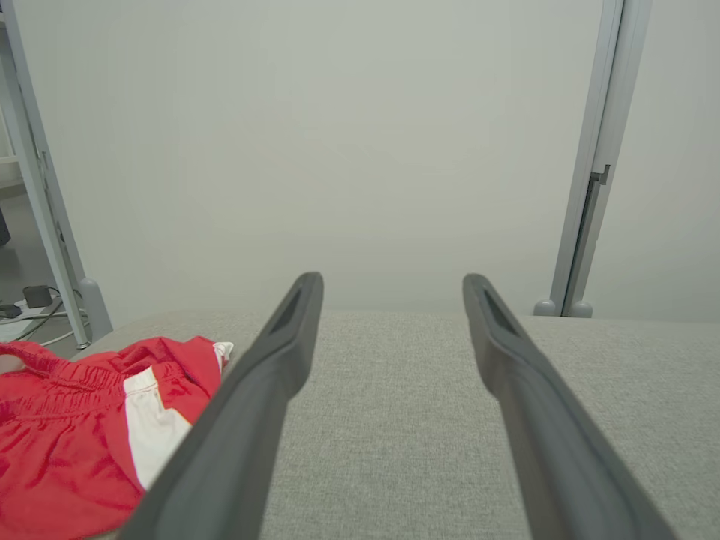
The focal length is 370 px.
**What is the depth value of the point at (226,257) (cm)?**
78.0

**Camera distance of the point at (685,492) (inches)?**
7.8

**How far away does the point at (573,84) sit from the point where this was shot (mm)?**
536

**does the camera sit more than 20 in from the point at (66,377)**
Nope.

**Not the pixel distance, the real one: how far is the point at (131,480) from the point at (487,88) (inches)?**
24.9

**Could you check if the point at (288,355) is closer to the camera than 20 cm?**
Yep.

